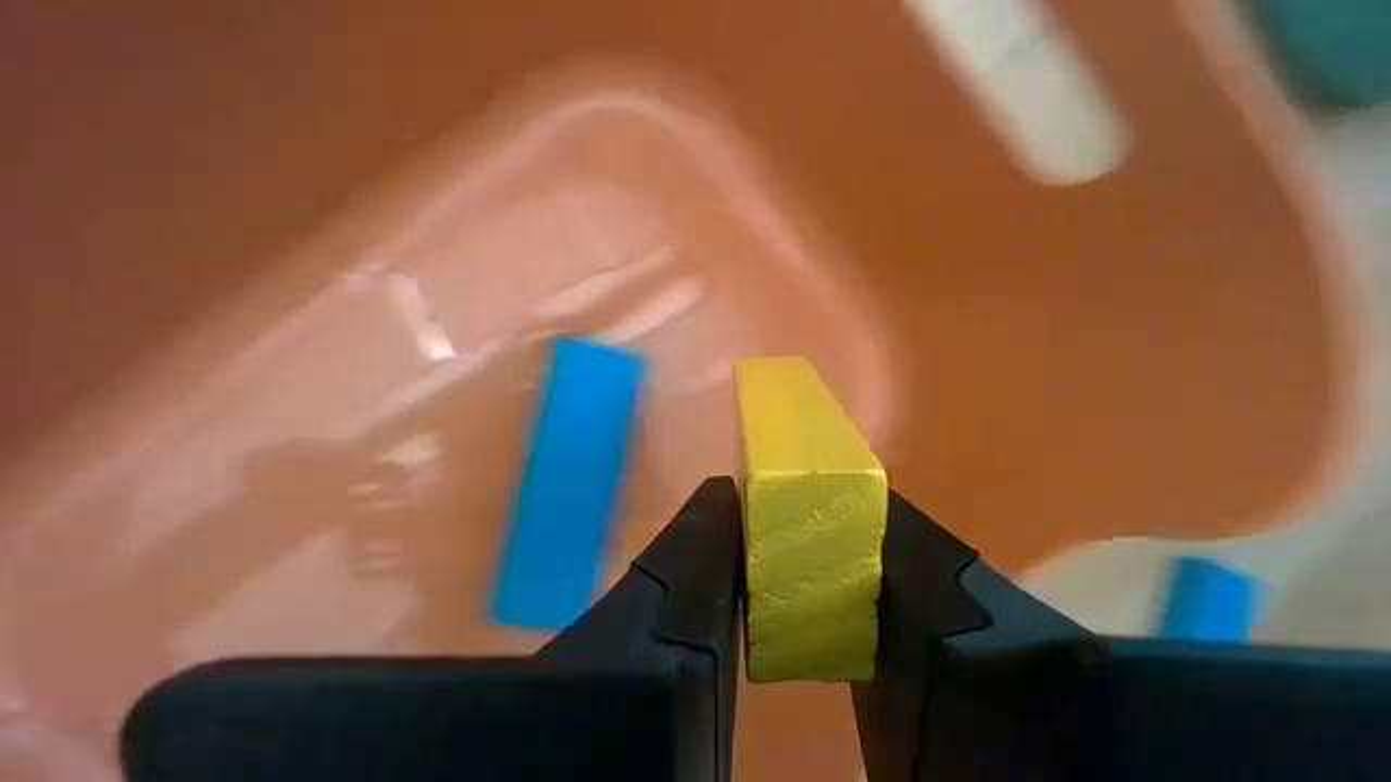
Input: Once the image is turned upside down by a half-turn rotation, is the yellow bar on the right or left of the blue block @ (577, 463)?
(A) left (B) right
Output: A
Input: If the box drawn around the blue block @ (577, 463) is expanded until it covers the yellow bar too, which vertical edge of the box stays where it was, the left or right one?
(A) right (B) left
Output: B
Input: Which side of the frame, left or right, is free of the orange bin @ (344, 194)?
(A) left (B) right
Output: B
